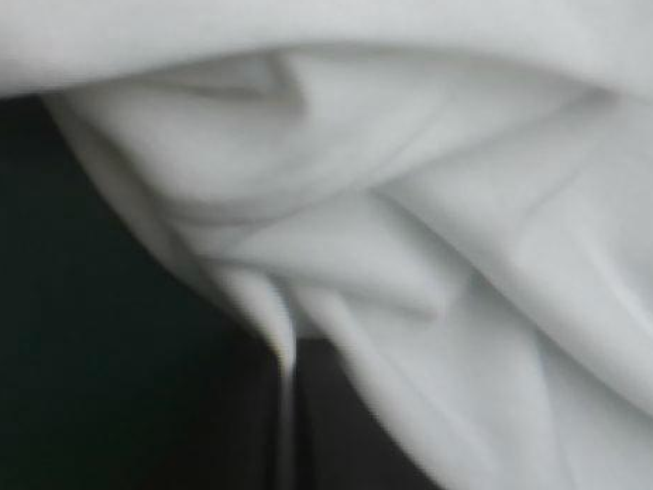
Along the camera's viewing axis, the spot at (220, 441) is 85 millimeters out.
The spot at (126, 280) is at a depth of 112 millimeters.
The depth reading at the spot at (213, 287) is 112 millimeters.
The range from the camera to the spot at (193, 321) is 115 millimeters.
